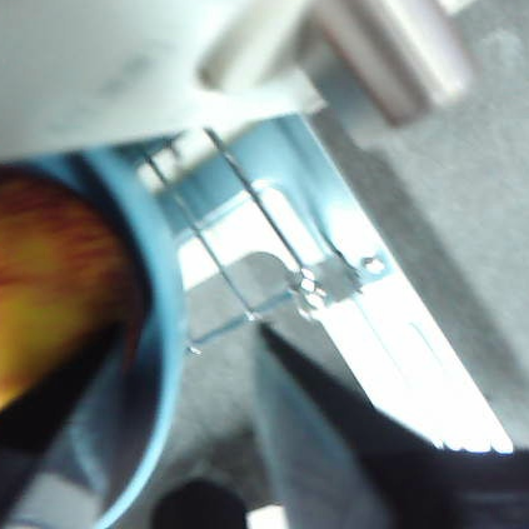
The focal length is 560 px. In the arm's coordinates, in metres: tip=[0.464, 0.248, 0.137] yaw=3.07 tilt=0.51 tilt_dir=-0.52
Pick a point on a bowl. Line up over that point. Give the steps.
Bowl: pixel (158, 305)
Spot straight below the gripper: (192, 335)
Error right in the image ≈ -0.005 m
Error up in the image ≈ 0.010 m
Image right, in the arm's axes = (cos(yaw), sin(yaw)) = (cos(3.07), sin(3.07)) = (-0.997, 0.072)
Image up, in the arm's axes = (-sin(yaw), cos(yaw)) = (-0.072, -0.997)
Move = error right × image right + error up × image up = -0.005 × (-0.997, 0.072) + 0.010 × (-0.072, -0.997) = (0.004, -0.010) m
New position = tip + move = (0.464, 0.248) + (0.004, -0.010) = (0.468, 0.238) m
Distance to move = √(0.004² + (-0.010)²) = 0.011 m
Already lined up (within 0.02 m)? 0.011 < 0.02, so yes
